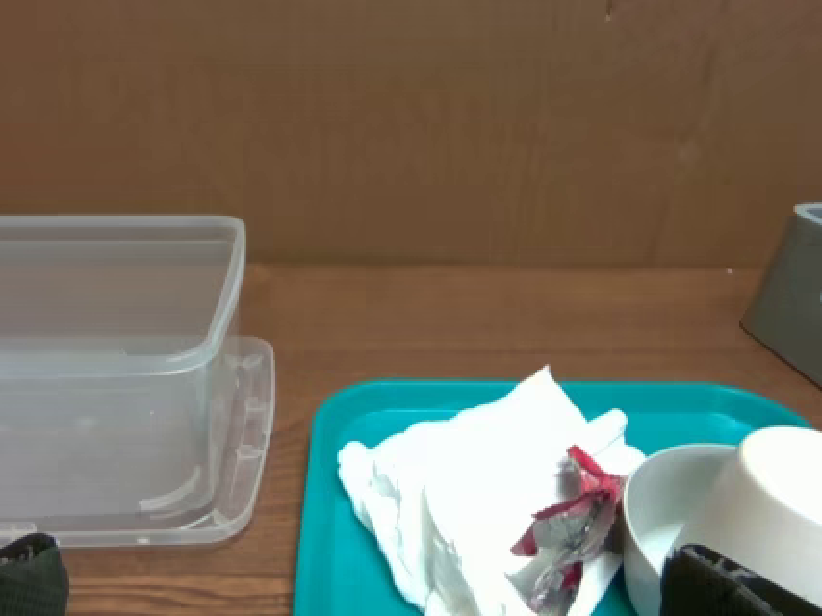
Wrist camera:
Ignoring the half of the frame that the cup is in, which half remains to look at, left or right?
Left

Is the strip of image to the left of the cup wider than the strip to its right?
Yes

